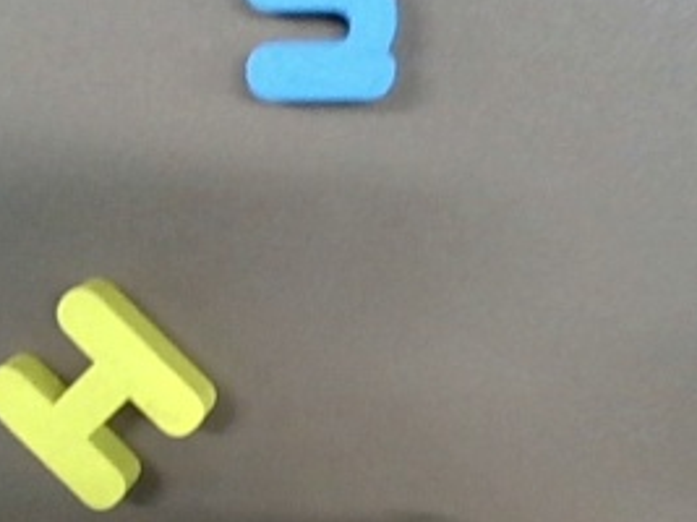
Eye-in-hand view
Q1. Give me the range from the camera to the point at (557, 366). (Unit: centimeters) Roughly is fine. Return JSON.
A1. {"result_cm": 17}

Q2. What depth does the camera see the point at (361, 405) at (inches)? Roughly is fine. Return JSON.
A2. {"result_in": 7}

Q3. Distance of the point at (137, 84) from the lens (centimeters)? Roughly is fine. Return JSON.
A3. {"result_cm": 17}

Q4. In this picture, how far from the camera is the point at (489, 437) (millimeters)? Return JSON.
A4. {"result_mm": 177}

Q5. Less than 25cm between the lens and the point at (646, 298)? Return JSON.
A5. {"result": true}

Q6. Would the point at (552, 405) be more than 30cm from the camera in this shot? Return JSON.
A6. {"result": false}

